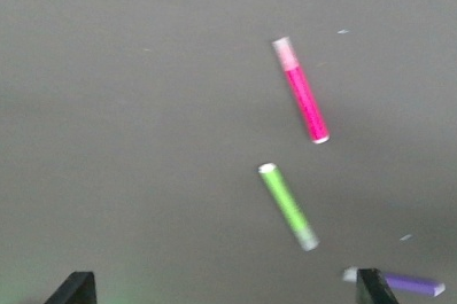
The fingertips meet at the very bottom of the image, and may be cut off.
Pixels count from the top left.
To point the jaws dead-on at the pink marker seen at (x=294, y=73), how much should they move horizontally and vertically in the gripper's frame? [inches]
Answer:
right: 2.1 inches, up: 3.8 inches
The pink marker seen at (x=294, y=73) — how far ahead of the fingertips along the approach axis? [inches]
Answer:
13.7 inches
